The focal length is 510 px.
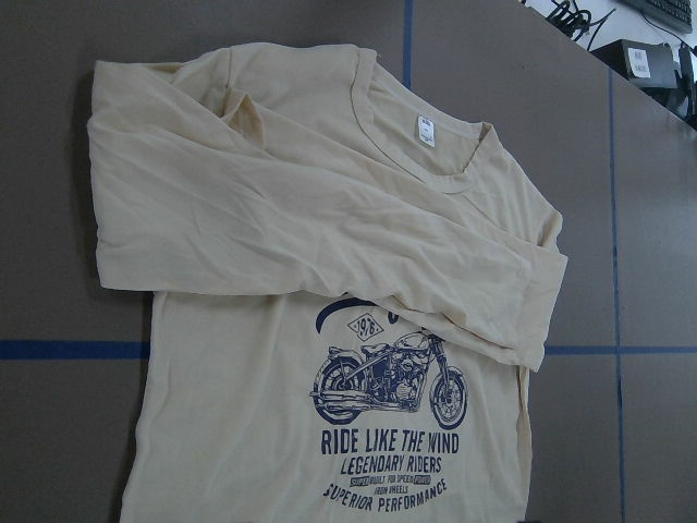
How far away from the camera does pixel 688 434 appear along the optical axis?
80.0cm

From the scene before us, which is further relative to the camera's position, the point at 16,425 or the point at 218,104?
the point at 218,104

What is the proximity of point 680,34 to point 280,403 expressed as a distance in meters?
1.348

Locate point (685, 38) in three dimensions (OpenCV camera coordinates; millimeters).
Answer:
(805, -540, 1202)

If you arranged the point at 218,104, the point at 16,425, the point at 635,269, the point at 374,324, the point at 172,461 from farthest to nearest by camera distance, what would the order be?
the point at 635,269
the point at 374,324
the point at 218,104
the point at 172,461
the point at 16,425

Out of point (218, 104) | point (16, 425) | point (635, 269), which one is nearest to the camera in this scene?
point (16, 425)

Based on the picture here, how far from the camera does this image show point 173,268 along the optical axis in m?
0.312

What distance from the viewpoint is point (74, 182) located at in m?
0.285

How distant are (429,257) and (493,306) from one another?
9.4cm

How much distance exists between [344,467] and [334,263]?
154mm

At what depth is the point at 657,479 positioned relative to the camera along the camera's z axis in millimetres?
717

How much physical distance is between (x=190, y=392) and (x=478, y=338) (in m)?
0.272

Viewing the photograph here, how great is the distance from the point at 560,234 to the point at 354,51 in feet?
1.125

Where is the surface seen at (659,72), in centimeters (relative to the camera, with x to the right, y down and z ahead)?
(58.3, -36.1, 94.7)

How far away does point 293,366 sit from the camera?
1.182 feet

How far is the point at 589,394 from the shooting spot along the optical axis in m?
0.616

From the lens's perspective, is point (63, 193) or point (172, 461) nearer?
point (63, 193)

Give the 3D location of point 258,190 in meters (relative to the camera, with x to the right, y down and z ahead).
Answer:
(-0.063, -0.052, 0.356)

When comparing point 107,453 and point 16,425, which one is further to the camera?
point 107,453

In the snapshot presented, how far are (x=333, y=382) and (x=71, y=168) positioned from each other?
22.5 cm

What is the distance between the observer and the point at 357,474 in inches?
15.20

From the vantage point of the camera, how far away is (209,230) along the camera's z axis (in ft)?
1.088

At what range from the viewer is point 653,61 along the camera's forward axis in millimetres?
935
